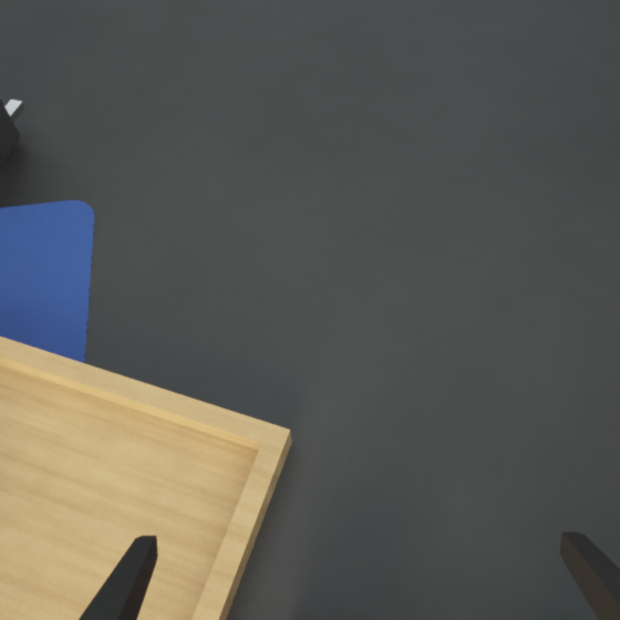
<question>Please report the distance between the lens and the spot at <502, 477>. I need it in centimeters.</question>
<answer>Estimated at 22.0 cm.</answer>
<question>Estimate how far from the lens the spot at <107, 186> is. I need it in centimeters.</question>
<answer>Close to 29.8 cm.</answer>
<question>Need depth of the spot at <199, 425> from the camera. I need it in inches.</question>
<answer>Looks like 8.8 in.</answer>
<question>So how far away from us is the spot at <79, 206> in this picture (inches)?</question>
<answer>11.5 in.</answer>
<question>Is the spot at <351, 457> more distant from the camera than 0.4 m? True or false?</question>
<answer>false</answer>
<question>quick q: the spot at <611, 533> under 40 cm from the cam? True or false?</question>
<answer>true</answer>
